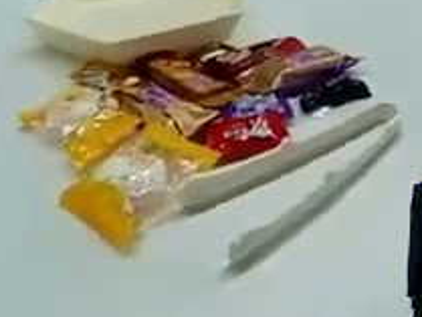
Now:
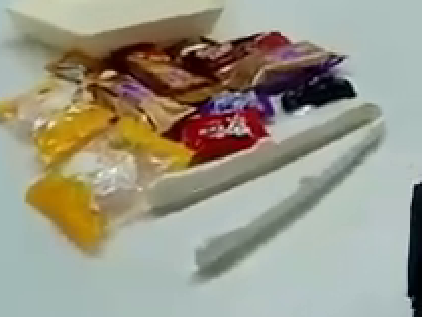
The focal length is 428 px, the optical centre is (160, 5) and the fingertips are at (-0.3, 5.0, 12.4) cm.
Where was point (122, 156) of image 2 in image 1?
[151, 159]
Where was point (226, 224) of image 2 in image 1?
[253, 222]
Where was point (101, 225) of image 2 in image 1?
[135, 226]
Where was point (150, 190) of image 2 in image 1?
[180, 191]
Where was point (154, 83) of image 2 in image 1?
[178, 89]
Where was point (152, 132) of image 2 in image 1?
[178, 135]
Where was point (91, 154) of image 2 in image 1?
[123, 158]
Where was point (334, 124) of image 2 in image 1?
[351, 124]
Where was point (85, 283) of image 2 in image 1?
[110, 284]
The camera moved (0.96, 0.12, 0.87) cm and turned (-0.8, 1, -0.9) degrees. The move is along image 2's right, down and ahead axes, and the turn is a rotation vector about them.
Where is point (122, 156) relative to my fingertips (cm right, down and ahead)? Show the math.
In image 1: (151, 159)
Lens distortion: too large to triangulate
Depth ≈ 19.8 cm
Right of the camera ≈ -1.8 cm
Down from the camera ≈ 7.3 cm
Offset = (right, down, depth) - fingertips = (-1.8, 7.3, 19.8) - (-0.3, 5.0, 12.4) = (-1.5, 2.3, 7.4) cm
Is that point where the fingertips would close? no
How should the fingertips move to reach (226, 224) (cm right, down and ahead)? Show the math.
In image 1: (253, 222)
Lens distortion: too large to triangulate
Depth ≈ 17.3 cm
Right of the camera ≈ 3.0 cm
Down from the camera ≈ 9.9 cm
Offset = (right, down, depth) - fingertips = (3.0, 9.9, 17.3) - (-0.3, 5.0, 12.4) = (3.3, 4.9, 4.9) cm
Is that point where the fingertips would close? no
